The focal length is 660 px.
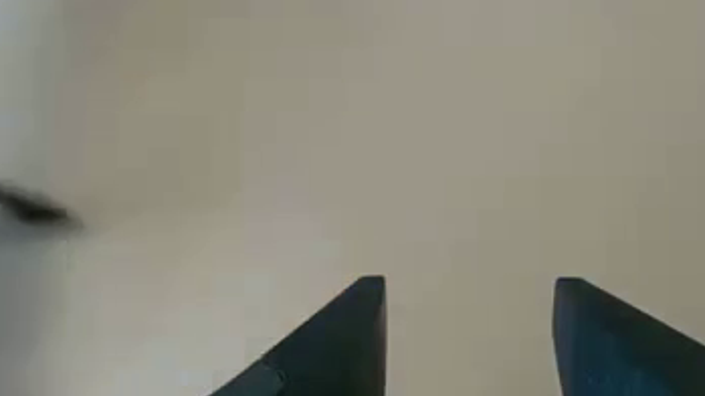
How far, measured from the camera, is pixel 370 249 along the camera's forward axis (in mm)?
351

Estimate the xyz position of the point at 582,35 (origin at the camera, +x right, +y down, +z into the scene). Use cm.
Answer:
(12.8, -9.0, 35.1)

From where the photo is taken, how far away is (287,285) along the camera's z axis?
36.0cm

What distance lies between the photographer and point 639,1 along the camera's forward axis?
347 mm

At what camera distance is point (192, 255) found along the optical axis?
384 millimetres

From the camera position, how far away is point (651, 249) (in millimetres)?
306

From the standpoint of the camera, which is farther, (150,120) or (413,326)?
(150,120)

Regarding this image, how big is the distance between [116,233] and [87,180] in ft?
0.144

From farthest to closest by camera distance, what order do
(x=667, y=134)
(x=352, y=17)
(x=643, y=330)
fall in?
(x=352, y=17) > (x=667, y=134) > (x=643, y=330)

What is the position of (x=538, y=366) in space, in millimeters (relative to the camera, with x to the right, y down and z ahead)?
(89, 81, 307)

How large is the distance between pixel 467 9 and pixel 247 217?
0.578 feet

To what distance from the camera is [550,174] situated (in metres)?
0.332

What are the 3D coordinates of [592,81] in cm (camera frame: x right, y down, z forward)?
(12.9, -6.2, 34.0)

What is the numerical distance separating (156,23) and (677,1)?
12.78 inches

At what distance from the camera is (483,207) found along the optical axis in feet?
1.110

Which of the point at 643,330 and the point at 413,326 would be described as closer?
the point at 643,330

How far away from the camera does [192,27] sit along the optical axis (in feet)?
1.427

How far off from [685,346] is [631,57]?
0.977 feet

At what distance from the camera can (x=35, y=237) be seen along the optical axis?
0.421m

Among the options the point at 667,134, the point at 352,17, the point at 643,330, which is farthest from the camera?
the point at 352,17

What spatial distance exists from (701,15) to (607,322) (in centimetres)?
31.4

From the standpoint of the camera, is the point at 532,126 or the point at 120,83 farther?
the point at 120,83

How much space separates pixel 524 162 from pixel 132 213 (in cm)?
23.3
